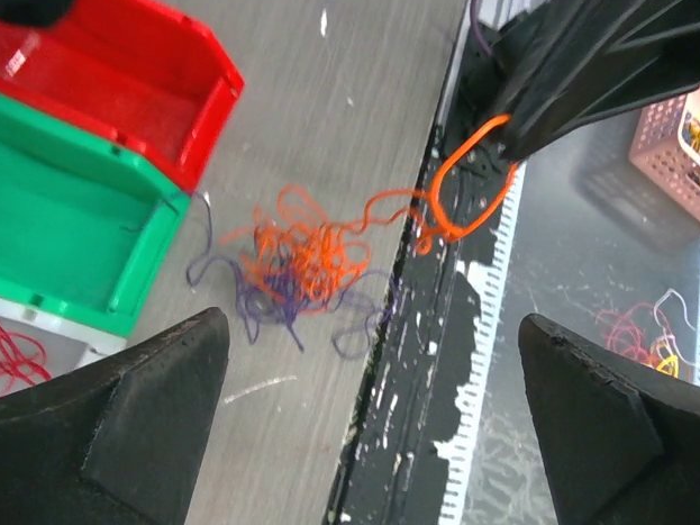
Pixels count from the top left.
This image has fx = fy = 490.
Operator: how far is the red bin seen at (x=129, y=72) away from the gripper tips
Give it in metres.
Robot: The gap is 0.394 m.
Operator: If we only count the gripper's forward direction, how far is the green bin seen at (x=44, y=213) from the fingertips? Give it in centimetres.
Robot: 18.9 cm in the pointing direction.
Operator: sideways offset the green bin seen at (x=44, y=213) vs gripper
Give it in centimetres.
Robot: Roughly 26.2 cm left for the green bin seen at (x=44, y=213).
